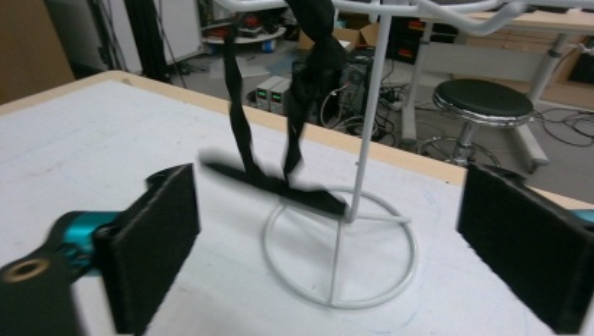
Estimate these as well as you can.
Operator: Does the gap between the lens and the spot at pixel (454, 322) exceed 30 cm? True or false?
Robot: False.
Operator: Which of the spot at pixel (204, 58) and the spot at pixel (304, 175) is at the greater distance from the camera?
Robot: The spot at pixel (204, 58).
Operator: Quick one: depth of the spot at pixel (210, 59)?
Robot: ~264.8 cm.
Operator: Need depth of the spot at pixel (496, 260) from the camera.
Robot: ~8.3 cm.
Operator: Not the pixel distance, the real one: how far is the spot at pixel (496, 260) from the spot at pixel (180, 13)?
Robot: ~265.8 cm.
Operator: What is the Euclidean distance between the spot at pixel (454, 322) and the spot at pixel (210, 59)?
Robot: ~276.6 cm.
